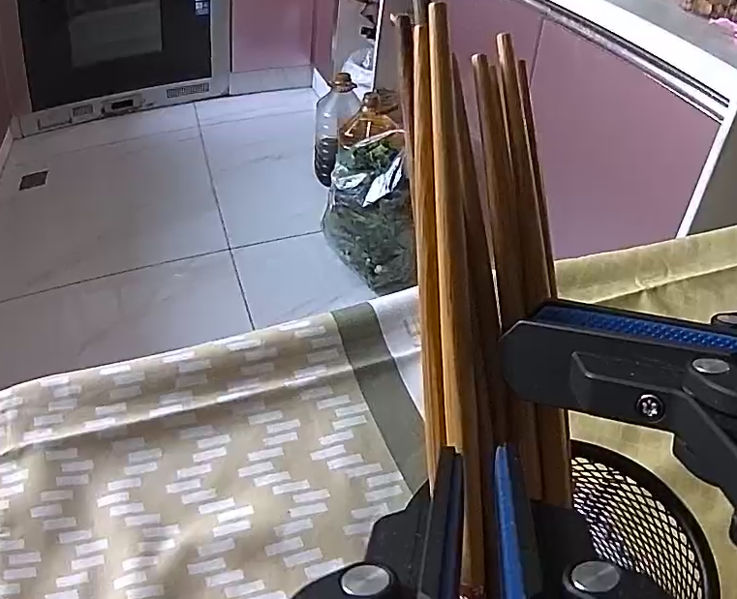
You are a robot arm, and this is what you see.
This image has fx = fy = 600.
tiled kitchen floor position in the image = [129, 226]
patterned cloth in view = yes
